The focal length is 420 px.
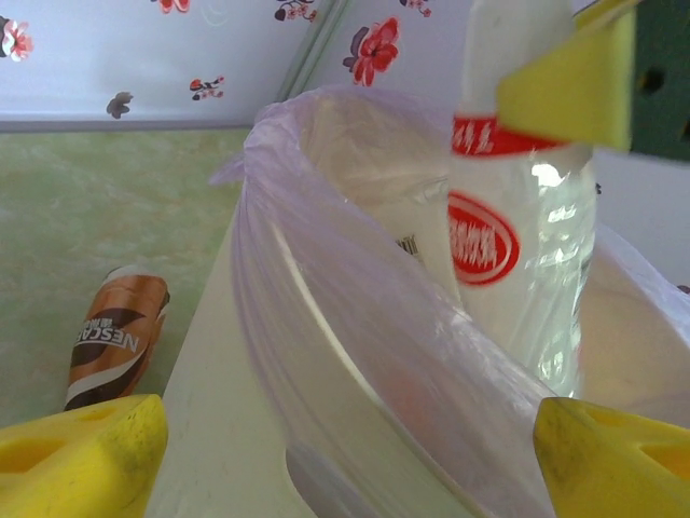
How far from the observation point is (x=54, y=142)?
49.9 cm

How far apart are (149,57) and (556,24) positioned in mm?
571

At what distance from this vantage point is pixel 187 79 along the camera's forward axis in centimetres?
62.3

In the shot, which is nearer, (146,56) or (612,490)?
(612,490)

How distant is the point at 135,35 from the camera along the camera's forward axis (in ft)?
1.706

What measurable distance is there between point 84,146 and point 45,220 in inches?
5.61

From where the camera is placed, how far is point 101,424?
0.245 feet

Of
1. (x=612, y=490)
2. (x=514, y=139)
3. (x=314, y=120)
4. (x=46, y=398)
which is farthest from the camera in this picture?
(x=46, y=398)

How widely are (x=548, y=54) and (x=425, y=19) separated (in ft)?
2.001

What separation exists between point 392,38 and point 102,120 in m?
0.452

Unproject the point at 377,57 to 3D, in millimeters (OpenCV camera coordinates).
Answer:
(54, -333, 699)

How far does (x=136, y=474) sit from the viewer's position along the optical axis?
0.271 ft

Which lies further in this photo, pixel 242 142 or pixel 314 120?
pixel 242 142

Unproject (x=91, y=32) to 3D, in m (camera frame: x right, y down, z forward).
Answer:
(-0.292, -0.259, 0.482)

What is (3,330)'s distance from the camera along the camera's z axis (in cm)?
33.9

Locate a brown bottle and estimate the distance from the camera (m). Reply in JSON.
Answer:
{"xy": [113, 335], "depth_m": 0.324}

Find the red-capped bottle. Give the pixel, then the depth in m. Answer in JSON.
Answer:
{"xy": [518, 237], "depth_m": 0.158}

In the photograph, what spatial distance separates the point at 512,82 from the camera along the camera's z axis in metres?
0.128

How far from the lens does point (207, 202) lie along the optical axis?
22.48 inches
